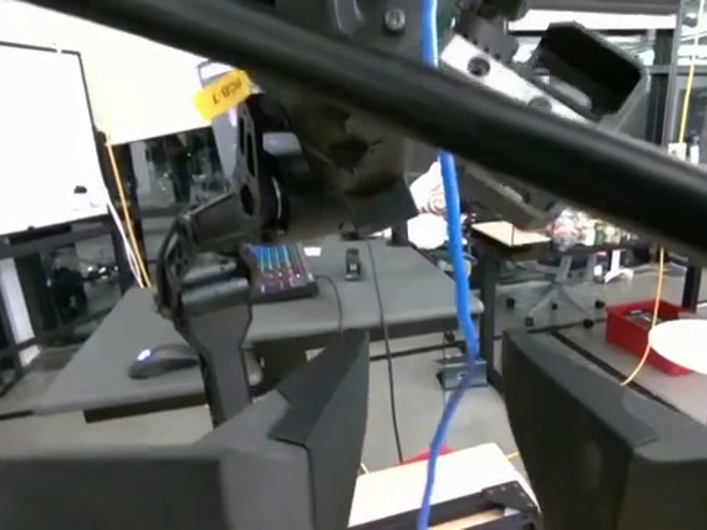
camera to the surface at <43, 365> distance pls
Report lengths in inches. Roughly 116 in
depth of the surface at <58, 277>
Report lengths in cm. Roughly 306 cm
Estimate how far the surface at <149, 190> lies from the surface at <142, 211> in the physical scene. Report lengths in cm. Roughly 17 cm
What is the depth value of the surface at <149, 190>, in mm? Roughly 3264 mm
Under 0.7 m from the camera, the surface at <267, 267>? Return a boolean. False
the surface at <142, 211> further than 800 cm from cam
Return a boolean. False
